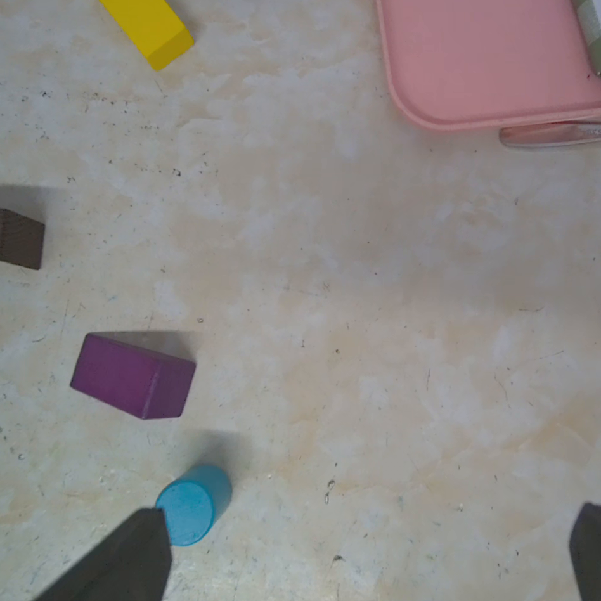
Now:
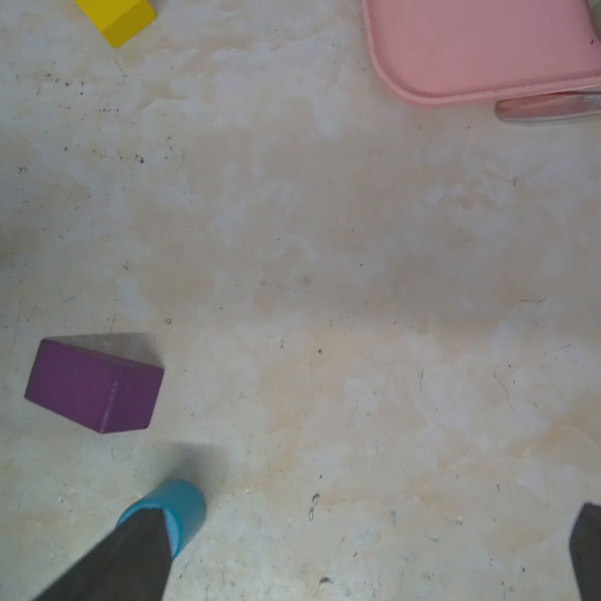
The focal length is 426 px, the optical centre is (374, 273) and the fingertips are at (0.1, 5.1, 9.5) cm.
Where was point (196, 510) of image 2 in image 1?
[223, 492]
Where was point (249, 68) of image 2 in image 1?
[277, 92]
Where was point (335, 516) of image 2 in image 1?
[348, 500]
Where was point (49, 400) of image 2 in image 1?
[93, 389]
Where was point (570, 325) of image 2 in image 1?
[564, 333]
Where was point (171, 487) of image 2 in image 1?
[201, 470]
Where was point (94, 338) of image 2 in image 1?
[133, 334]
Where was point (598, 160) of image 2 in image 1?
[592, 183]
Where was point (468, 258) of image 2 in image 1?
[473, 270]
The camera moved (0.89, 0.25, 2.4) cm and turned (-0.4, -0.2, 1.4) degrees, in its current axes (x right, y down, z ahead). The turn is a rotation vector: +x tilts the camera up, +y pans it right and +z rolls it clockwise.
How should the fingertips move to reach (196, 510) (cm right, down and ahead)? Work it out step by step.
Match in image 1: (223, 492)
Lens distortion: small
With the camera's turn undone = (223, 492) rotated by (0.4, 0.2, -1.4) degrees = (231, 492)
Disparity in x = 231 - 196 = 35 px
Pixels from centre = 231 - 374 = -143 px
Depth = (focal length × move right - pixels from centre × move ahead) / disparity = (426 × 0.89 - (-143) × 2.4) / 35 = (379.14 - (-343.2)) / 35 = 722.34 / 35 = 20.6 cm
Right of the camera ≈ -8.6 cm
Down from the camera ≈ 10.6 cm
From the fingertips = (right, down, depth) - fingertips = (-8.6, 10.6, 20.6) - (0.1, 5.1, 9.5) = (-8.7, 5.5, 11.1) cm
Between the fingers? no
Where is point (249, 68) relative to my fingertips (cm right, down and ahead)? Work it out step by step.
Match in image 1: (277, 92)
Lens distortion: small
With the camera's turn undone = (277, 92) rotated by (0.4, 0.2, -1.4) degrees = (274, 91)
Disparity in x = 274 - 249 = 25 px
Pixels from centre = 274 - 374 = -100 px
Depth = (focal length × move right - pixels from centre × move ahead) / disparity = (426 × 0.89 - (-100) × 2.4) / 25 = (379.14 - (-240)) / 25 = 619.14 / 25 = 24.8 cm
Right of the camera ≈ -7.3 cm
Down from the camera ≈ -11.1 cm
From the fingertips = (right, down, depth) - fingertips = (-7.3, -11.1, 24.8) - (0.1, 5.1, 9.5) = (-7.4, -16.2, 15.3) cm
Between the fingers? no
